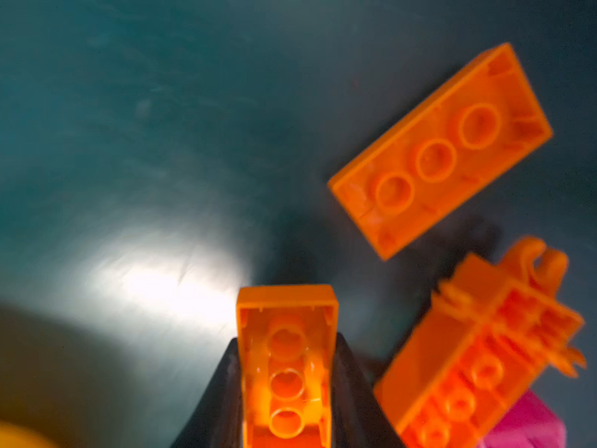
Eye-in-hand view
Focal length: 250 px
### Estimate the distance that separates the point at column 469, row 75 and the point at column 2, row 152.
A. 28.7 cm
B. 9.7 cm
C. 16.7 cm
C. 16.7 cm

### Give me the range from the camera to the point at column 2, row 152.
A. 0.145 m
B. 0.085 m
B. 0.085 m

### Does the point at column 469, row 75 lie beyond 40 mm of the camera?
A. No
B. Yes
B. Yes

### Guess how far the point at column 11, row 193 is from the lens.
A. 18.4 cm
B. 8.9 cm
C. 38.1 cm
B. 8.9 cm

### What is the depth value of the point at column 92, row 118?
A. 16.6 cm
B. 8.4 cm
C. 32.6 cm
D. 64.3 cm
B. 8.4 cm

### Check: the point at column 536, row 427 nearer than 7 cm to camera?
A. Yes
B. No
B. No

